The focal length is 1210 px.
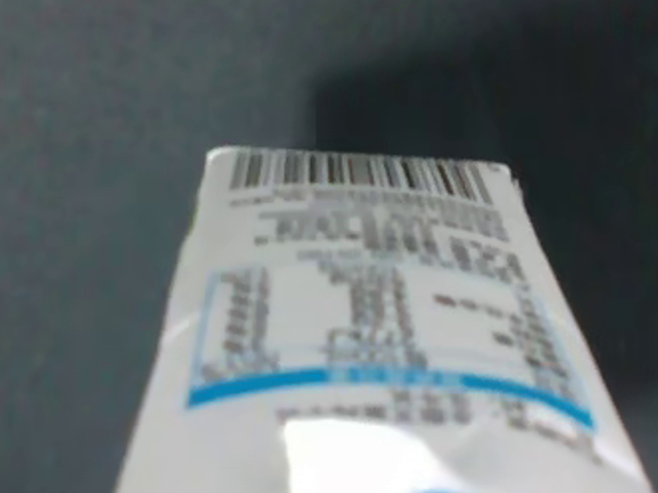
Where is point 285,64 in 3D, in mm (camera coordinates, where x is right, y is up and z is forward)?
(-7, 28, 188)

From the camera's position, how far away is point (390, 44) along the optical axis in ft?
0.61

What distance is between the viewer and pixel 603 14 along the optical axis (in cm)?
18.6

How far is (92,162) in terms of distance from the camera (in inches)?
7.65

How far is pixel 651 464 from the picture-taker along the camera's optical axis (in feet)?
0.71

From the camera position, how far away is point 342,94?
0.623 feet

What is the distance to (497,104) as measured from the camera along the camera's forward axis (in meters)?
0.19

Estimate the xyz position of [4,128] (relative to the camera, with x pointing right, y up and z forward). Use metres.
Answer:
(-0.051, 0.019, 0.192)

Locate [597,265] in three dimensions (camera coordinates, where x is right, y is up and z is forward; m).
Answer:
(0.044, -0.003, 0.201)

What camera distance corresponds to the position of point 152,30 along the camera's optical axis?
0.19m

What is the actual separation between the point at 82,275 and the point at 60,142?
23 millimetres

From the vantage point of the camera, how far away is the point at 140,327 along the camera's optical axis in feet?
0.67

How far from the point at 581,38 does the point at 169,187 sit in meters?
0.07

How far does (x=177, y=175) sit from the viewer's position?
0.20 m

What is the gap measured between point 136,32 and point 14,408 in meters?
0.07

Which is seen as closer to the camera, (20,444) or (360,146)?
(360,146)

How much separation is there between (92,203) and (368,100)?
48mm

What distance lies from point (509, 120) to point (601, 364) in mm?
47
